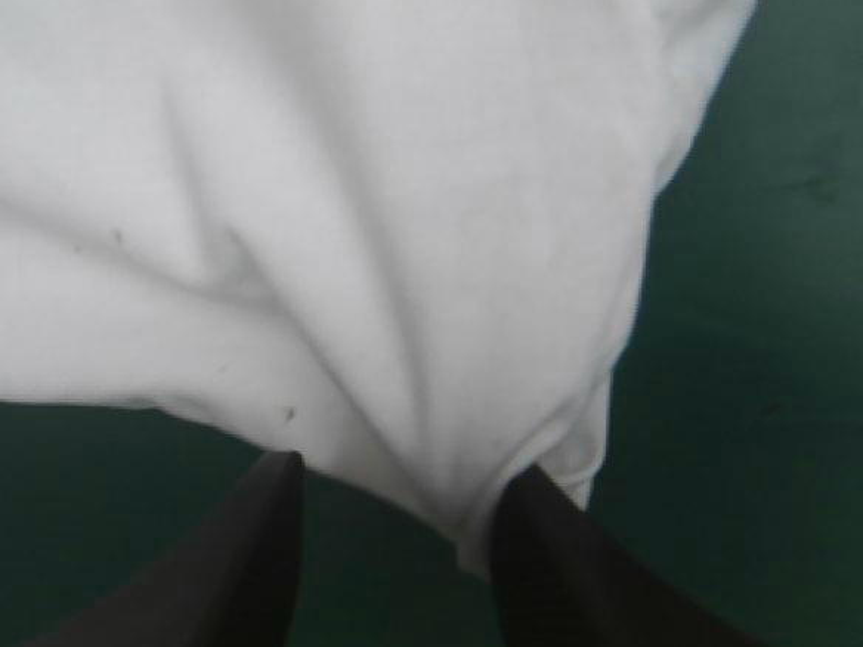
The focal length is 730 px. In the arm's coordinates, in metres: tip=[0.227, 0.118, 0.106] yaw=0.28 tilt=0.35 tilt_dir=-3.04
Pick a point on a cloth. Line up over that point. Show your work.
Cloth: pixel (328, 226)
Going straight down, the gripper lands at: (412, 481)
Offset right in the image: about -0.021 m
Offset up in the image: about 0.042 m
Image right, in the arm's axes = (cos(yaw), sin(yaw)) = (cos(0.28), sin(0.28)) = (0.961, 0.276)
Image up, in the arm's axes = (-sin(yaw), cos(yaw)) = (-0.276, 0.961)
Move = offset right * image right + offset up * image up = -0.021 * (0.961, 0.276) + 0.042 * (-0.276, 0.961) = (-0.032, 0.035) m
Goal = tip + move = (0.227, 0.118) + (-0.032, 0.035) = (0.195, 0.153) m
Distance to move = sqrt((-0.032)^2 + 0.035^2) = 0.047 m
Lined up before the move (within 0.02 m)? 0.047 >= 0.02, so no
